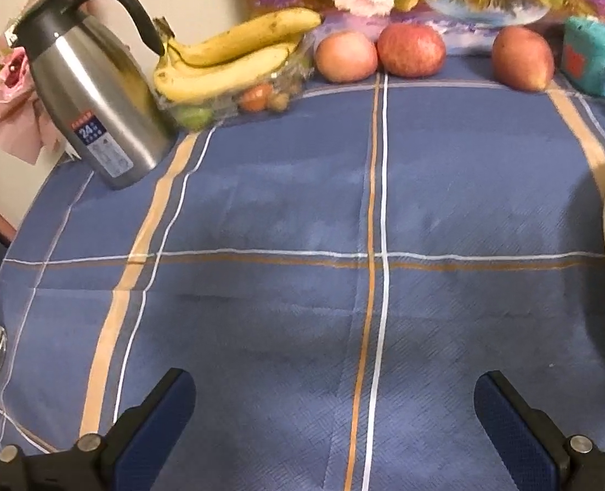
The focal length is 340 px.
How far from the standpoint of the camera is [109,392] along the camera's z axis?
0.752 feet

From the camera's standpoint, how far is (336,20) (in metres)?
0.363

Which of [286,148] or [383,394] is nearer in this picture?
[383,394]

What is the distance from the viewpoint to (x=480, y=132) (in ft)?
0.869

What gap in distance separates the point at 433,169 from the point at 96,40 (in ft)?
1.257

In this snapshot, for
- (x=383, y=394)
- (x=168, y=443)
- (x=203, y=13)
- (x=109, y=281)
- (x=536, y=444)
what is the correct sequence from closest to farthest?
1. (x=536, y=444)
2. (x=168, y=443)
3. (x=383, y=394)
4. (x=109, y=281)
5. (x=203, y=13)

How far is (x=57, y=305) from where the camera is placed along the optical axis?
12.16 inches

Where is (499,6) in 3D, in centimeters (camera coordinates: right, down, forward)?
(23.4, -30.9, 28.7)

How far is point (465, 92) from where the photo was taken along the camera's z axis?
0.305m

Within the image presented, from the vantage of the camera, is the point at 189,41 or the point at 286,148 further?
the point at 189,41

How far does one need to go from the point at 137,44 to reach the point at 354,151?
1.517 ft

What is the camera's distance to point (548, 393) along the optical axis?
14.4 cm

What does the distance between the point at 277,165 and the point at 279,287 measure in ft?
0.422

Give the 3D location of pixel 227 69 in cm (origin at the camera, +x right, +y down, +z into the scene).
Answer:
(-8.7, -19.7, 33.3)

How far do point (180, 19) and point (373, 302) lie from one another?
1.705 ft

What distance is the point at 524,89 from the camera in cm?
28.0

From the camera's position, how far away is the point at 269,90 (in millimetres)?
341

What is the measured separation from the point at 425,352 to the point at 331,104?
277mm

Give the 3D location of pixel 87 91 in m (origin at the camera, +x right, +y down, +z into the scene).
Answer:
(-0.237, -0.172, 0.284)

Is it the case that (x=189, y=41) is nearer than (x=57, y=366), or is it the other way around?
(x=57, y=366)

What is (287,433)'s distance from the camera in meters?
0.179

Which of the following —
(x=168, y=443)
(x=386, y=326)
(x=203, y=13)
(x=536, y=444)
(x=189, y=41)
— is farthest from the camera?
(x=189, y=41)

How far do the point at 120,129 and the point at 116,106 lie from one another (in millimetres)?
29
